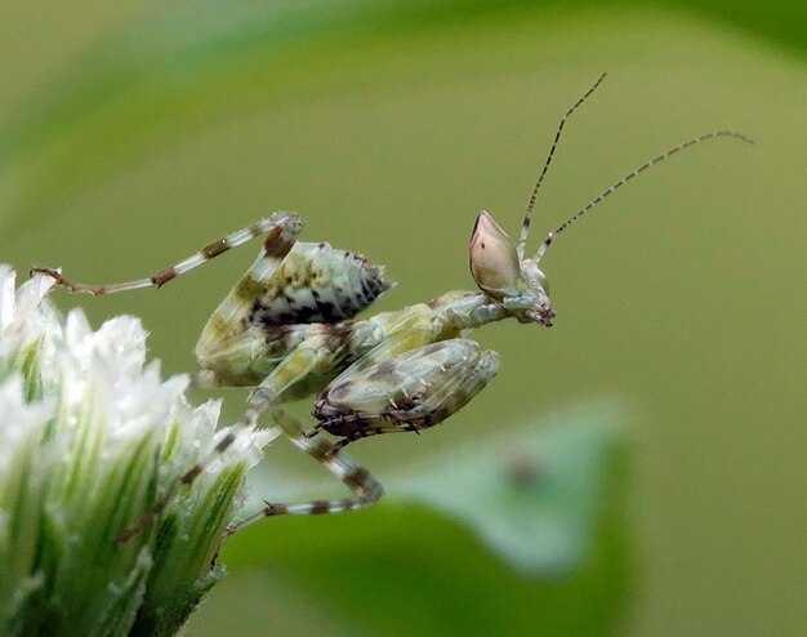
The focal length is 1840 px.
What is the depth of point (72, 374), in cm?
4.9
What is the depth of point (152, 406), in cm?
4.9
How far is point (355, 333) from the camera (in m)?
0.060
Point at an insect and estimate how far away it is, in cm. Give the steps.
Location: (352, 352)
Edges: (120, 538), (749, 141)
Span in the image = sqrt((749 - 120)^2 + (538 - 141)^2) = 744 px
True span ≈ 2.4 cm
Depth = focal length * true span / span in the image = 1840 * 2.4 / 744 = 5.9 cm
